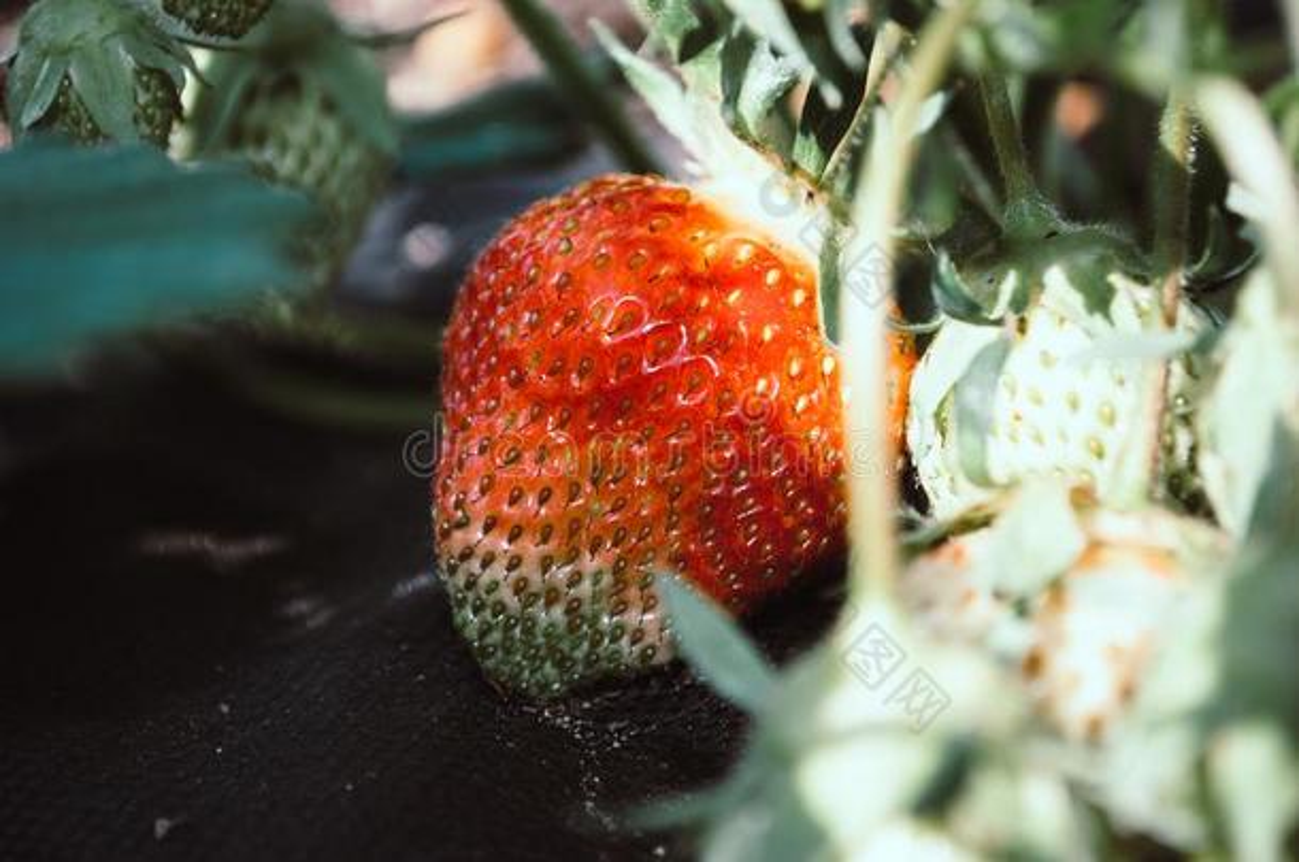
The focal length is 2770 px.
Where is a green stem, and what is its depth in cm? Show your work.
Pixel: (1170, 254)
Opposite edges: (1148, 496), (1178, 88)
Size in the image = √((1178 − 1148)² + (496 − 88)²) = 409 px
Physical size ≈ 3.1 cm
Depth = focal length × physical size ÷ size in the image = 2770 × 3.1 ÷ 409 = 21.0 cm
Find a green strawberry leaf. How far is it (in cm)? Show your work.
Pixel: (1244, 403)
Opposite edges: (1225, 526), (1268, 271)
Size in the image = √((1268 − 1225)² + (526 − 271)²) = 259 px
Physical size ≈ 1.7 cm
Depth = focal length × physical size ÷ size in the image = 2770 × 1.7 ÷ 259 = 18.2 cm
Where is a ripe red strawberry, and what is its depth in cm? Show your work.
Pixel: (631, 428)
Opposite edges: (533, 692), (712, 203)
Size in the image = √((712 − 533)² + (692 − 203)²) = 521 px
Physical size ≈ 4.3 cm
Depth = focal length × physical size ÷ size in the image = 2770 × 4.3 ÷ 521 = 22.9 cm
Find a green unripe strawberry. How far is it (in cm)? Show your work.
Pixel: (1050, 388)
Opposite edges: (912, 454), (1204, 316)
Size in the image = √((1204 − 912)² + (454 − 316)²) = 323 px
Physical size ≈ 2.5 cm
Depth = focal length × physical size ÷ size in the image = 2770 × 2.5 ÷ 323 = 21.4 cm
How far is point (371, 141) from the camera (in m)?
0.299
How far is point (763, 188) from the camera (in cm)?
23.4
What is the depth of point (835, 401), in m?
0.233
